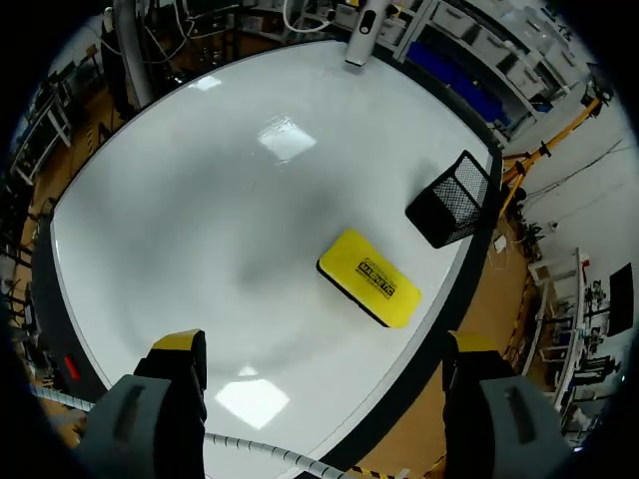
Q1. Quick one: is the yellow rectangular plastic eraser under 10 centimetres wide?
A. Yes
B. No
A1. A. Yes

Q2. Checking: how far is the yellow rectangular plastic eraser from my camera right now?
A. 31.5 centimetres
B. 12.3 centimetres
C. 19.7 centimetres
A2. C. 19.7 centimetres

